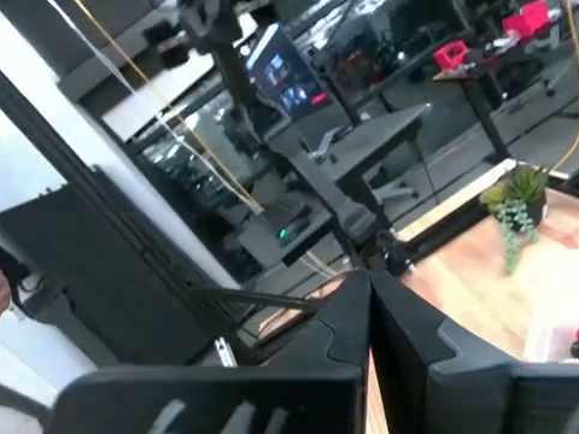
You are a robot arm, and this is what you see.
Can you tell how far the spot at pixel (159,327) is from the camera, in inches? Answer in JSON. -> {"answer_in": 125.3}
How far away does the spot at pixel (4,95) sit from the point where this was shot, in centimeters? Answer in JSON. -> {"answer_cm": 72.2}
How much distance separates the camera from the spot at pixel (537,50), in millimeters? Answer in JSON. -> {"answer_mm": 3503}
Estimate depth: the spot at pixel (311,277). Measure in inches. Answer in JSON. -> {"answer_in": 121.6}
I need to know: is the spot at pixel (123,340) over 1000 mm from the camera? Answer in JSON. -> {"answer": true}
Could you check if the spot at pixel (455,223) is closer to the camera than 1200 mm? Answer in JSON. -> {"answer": true}
